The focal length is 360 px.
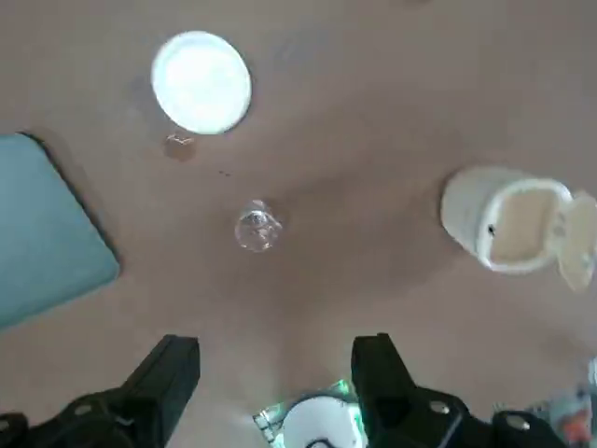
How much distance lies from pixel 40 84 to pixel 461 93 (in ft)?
1.95

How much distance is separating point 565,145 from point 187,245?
652mm

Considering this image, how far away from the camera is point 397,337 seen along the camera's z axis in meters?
0.70

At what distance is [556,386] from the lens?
32.09 inches

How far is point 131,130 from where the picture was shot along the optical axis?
1.656 feet

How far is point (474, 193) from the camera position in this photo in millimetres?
514

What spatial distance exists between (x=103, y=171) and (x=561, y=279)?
0.84m

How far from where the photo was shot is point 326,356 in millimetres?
691

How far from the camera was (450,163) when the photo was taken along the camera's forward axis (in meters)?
0.59

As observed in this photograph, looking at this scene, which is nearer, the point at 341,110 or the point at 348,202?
the point at 341,110

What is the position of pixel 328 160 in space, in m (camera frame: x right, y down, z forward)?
(0.042, -0.105, 0.558)

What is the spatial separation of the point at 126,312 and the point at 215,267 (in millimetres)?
171

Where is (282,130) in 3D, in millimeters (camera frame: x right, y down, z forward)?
(-28, -144, 533)

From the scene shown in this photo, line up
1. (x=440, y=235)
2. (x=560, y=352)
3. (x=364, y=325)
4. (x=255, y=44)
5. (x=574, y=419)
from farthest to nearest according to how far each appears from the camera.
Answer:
(x=574, y=419) > (x=560, y=352) > (x=364, y=325) > (x=440, y=235) > (x=255, y=44)

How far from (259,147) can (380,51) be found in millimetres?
221

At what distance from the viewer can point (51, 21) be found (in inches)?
17.65

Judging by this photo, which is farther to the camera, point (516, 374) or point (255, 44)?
point (516, 374)

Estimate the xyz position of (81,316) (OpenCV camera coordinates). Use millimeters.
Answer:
(-364, 148, 593)

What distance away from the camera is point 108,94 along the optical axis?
48.5 centimetres

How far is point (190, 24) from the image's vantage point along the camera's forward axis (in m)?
0.47

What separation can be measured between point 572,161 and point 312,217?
46.2 cm

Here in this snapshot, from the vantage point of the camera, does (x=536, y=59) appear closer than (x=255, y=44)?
No

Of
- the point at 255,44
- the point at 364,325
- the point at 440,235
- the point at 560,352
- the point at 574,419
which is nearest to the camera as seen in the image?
the point at 255,44
